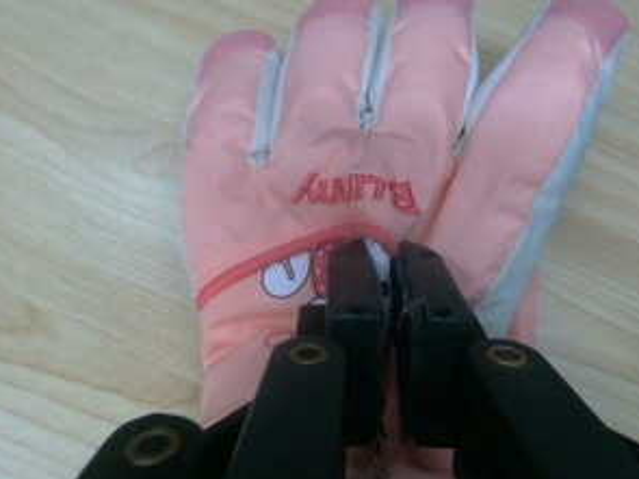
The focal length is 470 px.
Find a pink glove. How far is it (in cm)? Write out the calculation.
Pixel: (332, 159)
Endpoints: (183, 212), (555, 212)
Apparent span = 555 - 183 = 372 px
True span ≈ 9.5 cm
Distance = focal length · true span / apparent span = 470 · 9.5 / 372 = 12.0 cm
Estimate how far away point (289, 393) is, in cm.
6.4
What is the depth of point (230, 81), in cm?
13.1
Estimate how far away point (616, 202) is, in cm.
16.3
